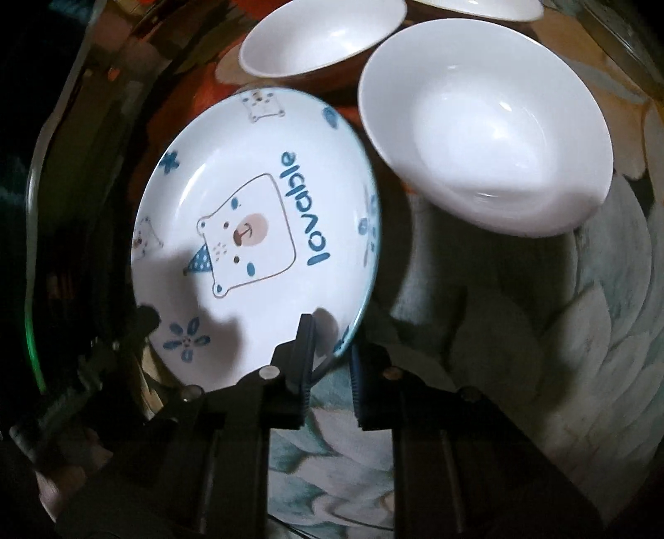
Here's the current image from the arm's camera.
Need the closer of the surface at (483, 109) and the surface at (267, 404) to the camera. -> the surface at (267, 404)
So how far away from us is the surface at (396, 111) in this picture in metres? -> about 0.094 m
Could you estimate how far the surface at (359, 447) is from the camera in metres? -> about 0.127 m
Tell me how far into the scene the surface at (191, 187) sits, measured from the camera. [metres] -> about 0.168 m
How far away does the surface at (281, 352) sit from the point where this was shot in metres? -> about 0.093 m
